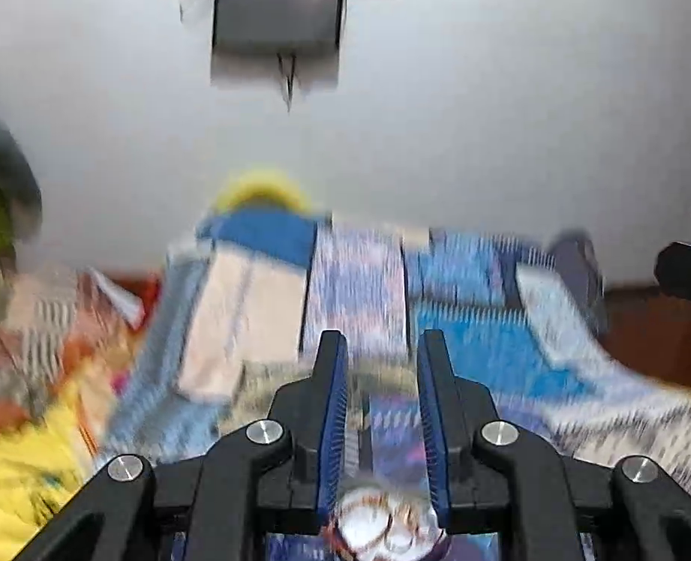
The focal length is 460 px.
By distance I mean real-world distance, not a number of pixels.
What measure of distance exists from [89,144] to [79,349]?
88.7 centimetres

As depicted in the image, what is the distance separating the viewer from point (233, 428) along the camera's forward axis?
0.456 meters

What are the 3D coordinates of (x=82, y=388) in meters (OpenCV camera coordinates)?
(-0.371, 0.160, 0.565)

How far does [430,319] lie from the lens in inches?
29.98

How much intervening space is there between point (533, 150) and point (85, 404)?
5.255ft

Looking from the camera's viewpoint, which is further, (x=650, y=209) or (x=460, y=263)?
(x=650, y=209)

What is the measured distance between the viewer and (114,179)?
1.448 m

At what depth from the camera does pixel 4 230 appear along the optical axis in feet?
4.454

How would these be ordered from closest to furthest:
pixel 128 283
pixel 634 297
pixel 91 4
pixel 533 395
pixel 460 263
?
1. pixel 533 395
2. pixel 460 263
3. pixel 128 283
4. pixel 91 4
5. pixel 634 297

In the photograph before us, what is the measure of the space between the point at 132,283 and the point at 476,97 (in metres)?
1.234

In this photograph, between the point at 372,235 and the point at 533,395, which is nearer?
the point at 533,395

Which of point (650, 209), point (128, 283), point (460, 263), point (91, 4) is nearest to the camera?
point (460, 263)

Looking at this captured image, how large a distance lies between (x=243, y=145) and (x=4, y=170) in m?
0.865

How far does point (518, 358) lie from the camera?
0.694 m

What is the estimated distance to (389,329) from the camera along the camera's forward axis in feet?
2.395

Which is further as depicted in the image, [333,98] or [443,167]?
[443,167]

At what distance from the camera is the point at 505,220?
167.8cm

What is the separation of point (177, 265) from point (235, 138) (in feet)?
2.760

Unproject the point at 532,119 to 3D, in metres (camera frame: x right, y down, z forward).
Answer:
(0.678, -0.579, 1.506)

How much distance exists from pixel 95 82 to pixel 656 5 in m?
2.174

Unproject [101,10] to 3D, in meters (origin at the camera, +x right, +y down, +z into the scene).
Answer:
(-0.841, -0.860, 1.183)

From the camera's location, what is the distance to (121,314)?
36.25 inches

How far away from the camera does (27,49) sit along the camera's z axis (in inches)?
46.88
